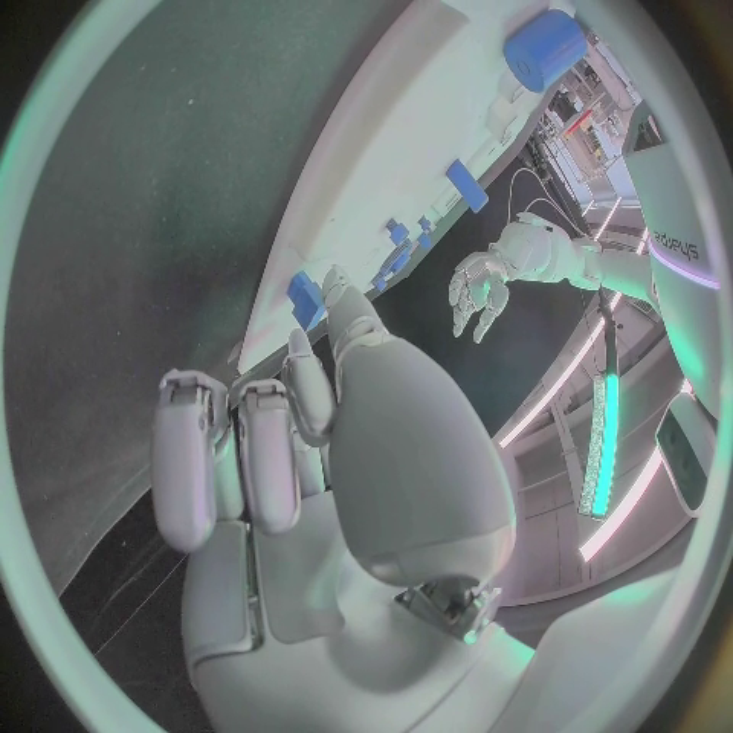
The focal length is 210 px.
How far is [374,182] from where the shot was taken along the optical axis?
0.082 meters

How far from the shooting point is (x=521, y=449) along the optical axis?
2.502 meters

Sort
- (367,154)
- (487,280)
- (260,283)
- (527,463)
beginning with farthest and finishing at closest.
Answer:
(527,463) > (487,280) > (260,283) > (367,154)

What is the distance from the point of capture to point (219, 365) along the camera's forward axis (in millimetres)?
131

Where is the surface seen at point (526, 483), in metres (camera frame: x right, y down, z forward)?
(2.358, 1.337, 2.179)

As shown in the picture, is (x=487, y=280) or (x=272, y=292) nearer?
(x=272, y=292)

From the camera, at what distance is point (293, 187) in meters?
0.073

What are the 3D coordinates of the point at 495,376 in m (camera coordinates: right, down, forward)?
(0.910, 0.057, 1.208)

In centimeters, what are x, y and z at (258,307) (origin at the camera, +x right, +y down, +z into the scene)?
(-6.1, -2.8, 11.4)

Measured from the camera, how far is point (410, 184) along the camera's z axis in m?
0.110

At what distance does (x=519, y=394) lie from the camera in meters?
1.210

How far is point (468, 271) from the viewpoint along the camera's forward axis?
0.334 m

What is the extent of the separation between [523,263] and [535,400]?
3299mm

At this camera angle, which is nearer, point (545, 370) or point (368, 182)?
point (368, 182)

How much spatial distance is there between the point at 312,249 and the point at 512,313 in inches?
56.36

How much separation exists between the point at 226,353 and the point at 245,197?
0.099 metres

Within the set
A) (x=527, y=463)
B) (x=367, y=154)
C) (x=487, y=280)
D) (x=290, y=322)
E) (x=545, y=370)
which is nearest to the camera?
(x=367, y=154)

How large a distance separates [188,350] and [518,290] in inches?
59.35

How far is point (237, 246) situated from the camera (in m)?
0.073

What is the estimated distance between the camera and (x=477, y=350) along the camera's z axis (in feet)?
3.882

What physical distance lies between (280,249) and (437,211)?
280 millimetres

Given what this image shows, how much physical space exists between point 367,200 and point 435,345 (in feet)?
4.004

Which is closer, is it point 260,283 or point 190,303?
point 190,303
